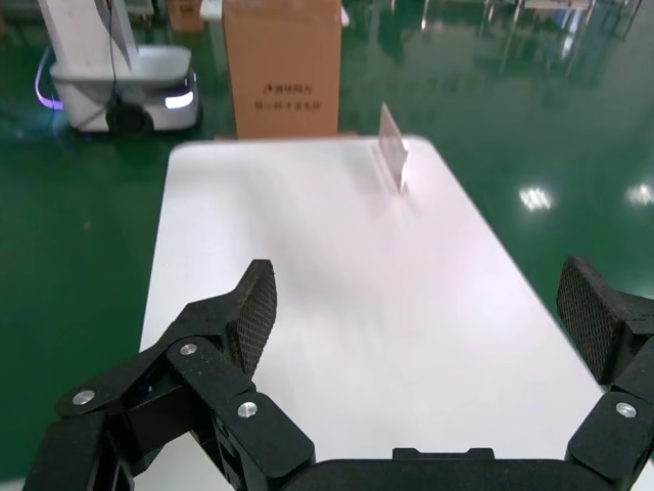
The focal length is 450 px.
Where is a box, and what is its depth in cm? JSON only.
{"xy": [281, 31], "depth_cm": 139.3}
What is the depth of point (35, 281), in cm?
138.0
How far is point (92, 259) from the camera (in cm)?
145.9
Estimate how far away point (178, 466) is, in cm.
47.4
